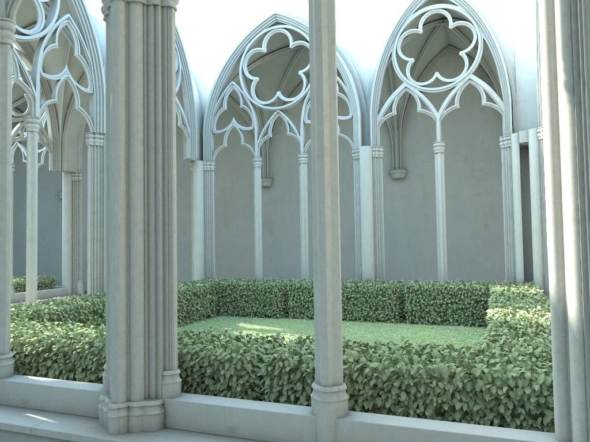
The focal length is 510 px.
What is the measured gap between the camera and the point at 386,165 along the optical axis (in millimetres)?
16315

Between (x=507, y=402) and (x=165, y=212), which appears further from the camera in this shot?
(x=165, y=212)

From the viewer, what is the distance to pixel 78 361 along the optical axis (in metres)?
5.01

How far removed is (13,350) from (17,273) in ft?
62.6

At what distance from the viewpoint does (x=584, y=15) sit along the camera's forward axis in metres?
2.94

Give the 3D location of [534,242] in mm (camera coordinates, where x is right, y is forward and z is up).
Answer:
(4852, 10357, -426)

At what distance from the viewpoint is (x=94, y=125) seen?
10091 millimetres

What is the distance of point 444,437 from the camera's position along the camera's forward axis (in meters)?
3.31

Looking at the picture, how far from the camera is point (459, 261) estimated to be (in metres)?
15.4

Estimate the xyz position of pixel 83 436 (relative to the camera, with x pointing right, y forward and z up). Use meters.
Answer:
(-1.64, 3.96, -1.67)

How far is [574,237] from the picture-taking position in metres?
3.02

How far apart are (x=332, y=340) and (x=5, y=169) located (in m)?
3.60

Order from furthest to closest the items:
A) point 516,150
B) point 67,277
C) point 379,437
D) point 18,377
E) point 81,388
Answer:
1. point 67,277
2. point 516,150
3. point 18,377
4. point 81,388
5. point 379,437

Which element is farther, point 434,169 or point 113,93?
point 434,169

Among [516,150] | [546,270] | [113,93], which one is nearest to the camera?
[113,93]

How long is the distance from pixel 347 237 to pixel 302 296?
5.46m

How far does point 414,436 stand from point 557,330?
3.74 feet

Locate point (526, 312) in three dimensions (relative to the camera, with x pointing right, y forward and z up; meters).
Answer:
(2.92, 6.43, -1.16)

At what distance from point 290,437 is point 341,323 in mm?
906

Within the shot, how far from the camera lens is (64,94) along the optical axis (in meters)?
14.8

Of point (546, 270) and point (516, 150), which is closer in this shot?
point (546, 270)

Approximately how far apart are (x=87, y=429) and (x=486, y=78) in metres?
14.7

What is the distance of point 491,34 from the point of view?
11211 mm
